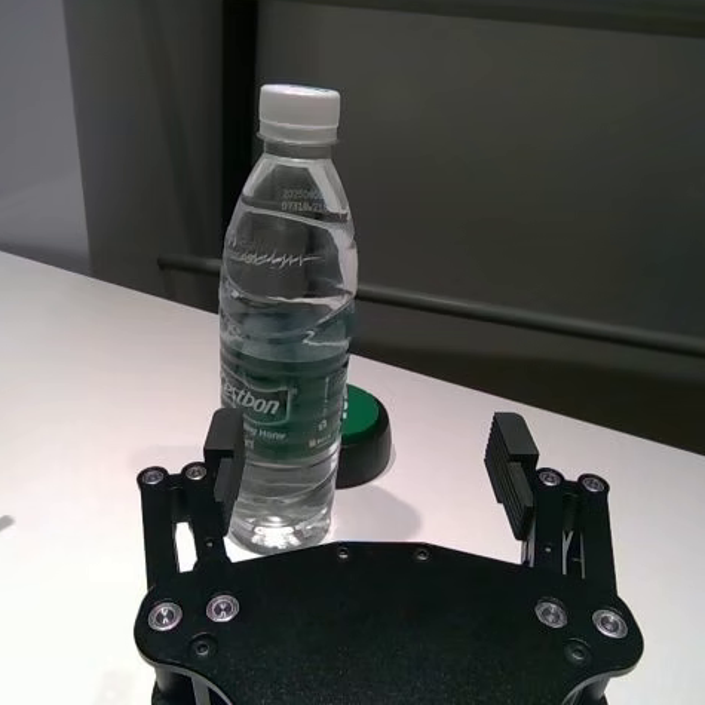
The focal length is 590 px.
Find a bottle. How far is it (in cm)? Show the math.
Position in the image: (290, 253)
Endpoints: (220, 314), (350, 325)
Span in pixels = sqrt((350 - 220)^2 + (325 - 314)^2) = 130 px
Physical span ≈ 5.6 cm
Depth = focal length * physical span / span in pixels = 590 * 5.6 / 130 = 25.4 cm
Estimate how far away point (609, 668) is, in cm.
9.4
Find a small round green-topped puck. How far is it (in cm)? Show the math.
Position in the image: (365, 429)
Endpoints: (361, 483), (370, 393)
Span in pixels = sqrt((370 - 361)^2 + (483 - 393)^2) = 90 px
Physical span ≈ 6.0 cm
Depth = focal length * physical span / span in pixels = 590 * 6.0 / 90 = 39.3 cm
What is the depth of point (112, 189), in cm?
64.1
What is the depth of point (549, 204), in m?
0.794
